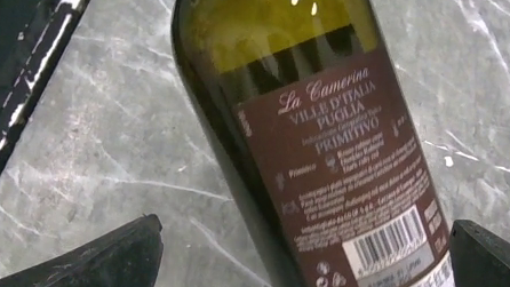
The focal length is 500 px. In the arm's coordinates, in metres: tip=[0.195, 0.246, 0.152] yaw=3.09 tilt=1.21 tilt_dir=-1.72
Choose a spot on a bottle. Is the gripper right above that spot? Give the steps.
Bottle: pixel (280, 47)
Going straight down, the gripper lands at: (287, 245)
Offset right in the image ≈ -0.010 m
Offset up in the image ≈ 0.056 m
Image right, in the arm's axes = (cos(yaw), sin(yaw)) = (cos(3.09), sin(3.09)) = (-0.999, 0.052)
Image up, in the arm's axes = (-sin(yaw), cos(yaw)) = (-0.052, -0.999)
Move = offset right · image right + offset up · image up = -0.010 · (-0.999, 0.052) + 0.056 · (-0.052, -0.999) = (0.007, -0.056) m
Goal = tip + move = (0.195, 0.246) + (0.007, -0.056) = (0.202, 0.190) m
Length of the move = √(0.007² + (-0.056)²) = 0.056 m
Lined up (within 0.02 m)? 0.056 ≥ 0.02, so no
